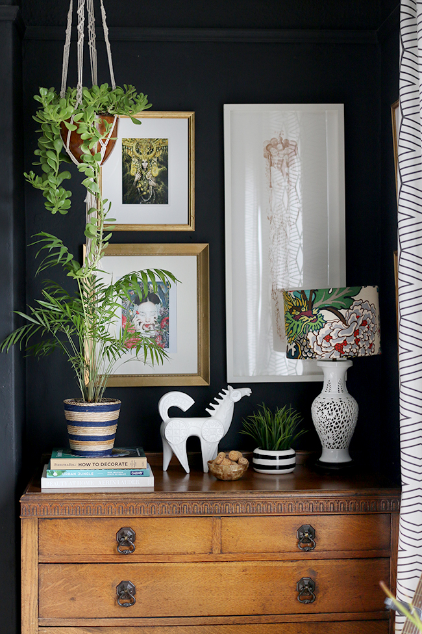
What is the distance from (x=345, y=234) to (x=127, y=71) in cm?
115

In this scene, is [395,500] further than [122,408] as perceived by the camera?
No

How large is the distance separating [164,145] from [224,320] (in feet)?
2.57

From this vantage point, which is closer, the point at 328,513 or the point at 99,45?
the point at 328,513

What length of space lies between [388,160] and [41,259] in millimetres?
1496

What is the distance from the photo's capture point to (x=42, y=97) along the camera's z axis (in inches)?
78.3

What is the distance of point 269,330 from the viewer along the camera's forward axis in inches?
98.1

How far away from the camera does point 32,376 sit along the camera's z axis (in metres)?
2.42

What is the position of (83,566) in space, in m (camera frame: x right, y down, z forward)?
(-0.43, 0.83, 1.95)

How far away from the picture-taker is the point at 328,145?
2.50 meters

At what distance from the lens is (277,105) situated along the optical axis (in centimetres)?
248

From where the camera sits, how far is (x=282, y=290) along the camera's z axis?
2480 millimetres

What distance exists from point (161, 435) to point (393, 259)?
1.16 m

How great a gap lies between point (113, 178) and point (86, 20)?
2.15ft

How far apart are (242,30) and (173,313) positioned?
1.23 meters

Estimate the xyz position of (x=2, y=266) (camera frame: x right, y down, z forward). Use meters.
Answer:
(-0.76, -0.18, 2.14)

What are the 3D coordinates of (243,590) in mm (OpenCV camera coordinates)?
(108, 923, 1977)

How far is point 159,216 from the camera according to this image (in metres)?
2.47

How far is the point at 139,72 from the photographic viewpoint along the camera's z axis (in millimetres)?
2465

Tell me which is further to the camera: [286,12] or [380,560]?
[286,12]

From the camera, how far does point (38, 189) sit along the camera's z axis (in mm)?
2428
